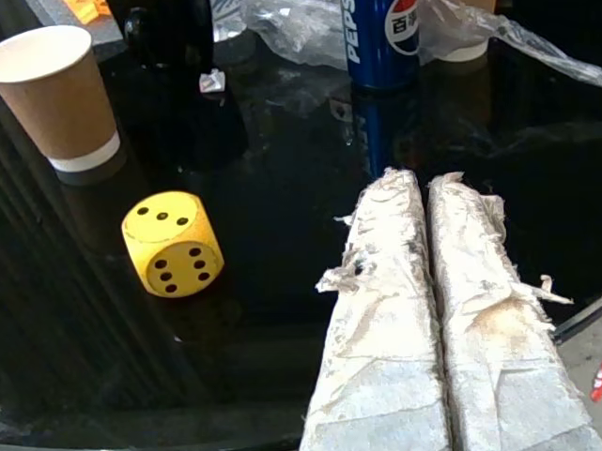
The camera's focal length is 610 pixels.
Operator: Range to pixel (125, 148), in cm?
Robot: Roughly 53.6cm.
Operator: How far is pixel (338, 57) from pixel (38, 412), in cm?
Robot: Somewhere around 38.6cm.
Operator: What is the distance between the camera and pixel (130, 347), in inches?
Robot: Pixel (130, 347) sits about 15.1in away.
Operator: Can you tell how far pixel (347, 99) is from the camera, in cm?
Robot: 53.9cm.
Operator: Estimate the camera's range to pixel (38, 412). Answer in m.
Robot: About 0.360m.
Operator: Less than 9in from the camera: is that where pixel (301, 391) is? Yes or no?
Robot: No
